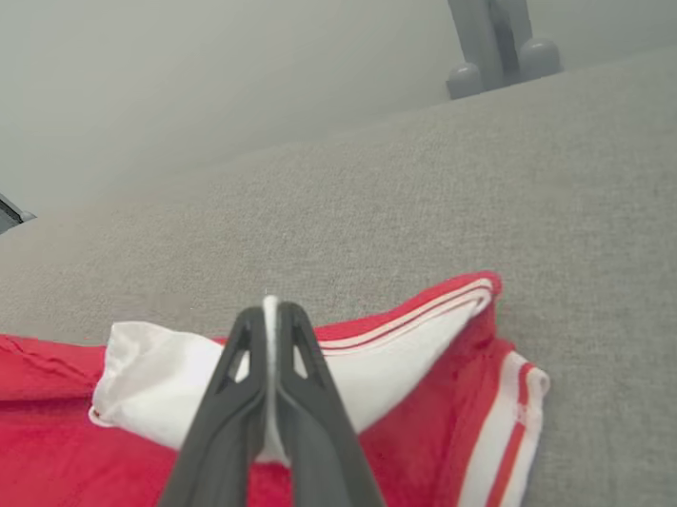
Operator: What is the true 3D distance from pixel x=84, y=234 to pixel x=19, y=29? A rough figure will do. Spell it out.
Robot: Four hundred forty-one millimetres
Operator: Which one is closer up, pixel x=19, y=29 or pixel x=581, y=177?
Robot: Pixel x=581, y=177
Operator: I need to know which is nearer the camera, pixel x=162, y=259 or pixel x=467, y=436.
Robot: Pixel x=467, y=436
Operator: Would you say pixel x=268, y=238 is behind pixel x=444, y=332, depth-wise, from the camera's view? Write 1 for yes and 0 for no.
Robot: 1
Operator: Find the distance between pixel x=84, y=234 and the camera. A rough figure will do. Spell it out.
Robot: Four hundred twenty-four millimetres
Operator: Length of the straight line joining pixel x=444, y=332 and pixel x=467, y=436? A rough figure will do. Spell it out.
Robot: Thirty-two millimetres
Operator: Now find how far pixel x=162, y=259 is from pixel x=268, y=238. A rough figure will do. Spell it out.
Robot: Eighty-nine millimetres
